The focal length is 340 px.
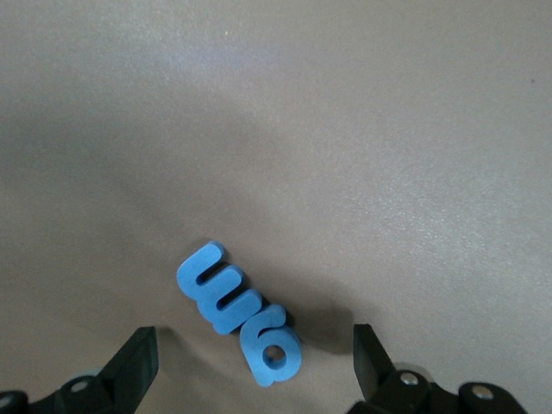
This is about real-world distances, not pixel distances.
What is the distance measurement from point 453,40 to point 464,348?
0.137 metres

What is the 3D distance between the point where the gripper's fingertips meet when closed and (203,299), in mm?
36

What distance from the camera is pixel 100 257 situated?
0.149m

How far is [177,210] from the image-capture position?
14.7cm

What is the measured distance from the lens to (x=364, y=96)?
0.465 feet

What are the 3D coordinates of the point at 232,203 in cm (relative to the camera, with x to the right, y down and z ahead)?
(-2.0, -0.2, 14.6)

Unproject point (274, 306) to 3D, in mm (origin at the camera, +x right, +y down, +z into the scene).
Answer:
(-1, 43, 148)

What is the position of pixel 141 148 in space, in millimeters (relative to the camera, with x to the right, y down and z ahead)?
(-59, -26, 144)

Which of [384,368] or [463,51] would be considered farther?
[463,51]

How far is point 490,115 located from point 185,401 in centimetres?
18.9

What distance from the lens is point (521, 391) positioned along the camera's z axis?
15.5 cm

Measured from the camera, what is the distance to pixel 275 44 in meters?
0.140

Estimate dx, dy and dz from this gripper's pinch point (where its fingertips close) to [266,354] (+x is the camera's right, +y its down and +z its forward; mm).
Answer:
(5, 7, -13)

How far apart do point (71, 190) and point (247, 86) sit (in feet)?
0.294

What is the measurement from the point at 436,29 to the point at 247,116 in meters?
0.087

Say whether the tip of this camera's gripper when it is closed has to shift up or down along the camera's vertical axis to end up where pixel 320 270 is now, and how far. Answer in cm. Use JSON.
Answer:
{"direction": "up", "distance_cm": 3.2}

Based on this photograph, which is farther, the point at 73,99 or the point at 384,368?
the point at 73,99

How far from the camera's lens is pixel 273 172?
0.145 metres

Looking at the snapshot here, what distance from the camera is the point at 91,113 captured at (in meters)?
0.143

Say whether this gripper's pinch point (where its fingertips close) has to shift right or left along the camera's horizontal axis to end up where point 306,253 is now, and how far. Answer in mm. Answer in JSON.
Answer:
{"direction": "right", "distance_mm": 24}

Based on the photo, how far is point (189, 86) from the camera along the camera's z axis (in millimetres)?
141

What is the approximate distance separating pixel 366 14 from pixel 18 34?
14.7 centimetres

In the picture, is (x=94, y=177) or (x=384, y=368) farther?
(x=94, y=177)

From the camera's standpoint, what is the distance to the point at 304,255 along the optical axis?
0.488ft

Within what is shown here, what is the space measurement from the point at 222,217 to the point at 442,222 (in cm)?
9.7
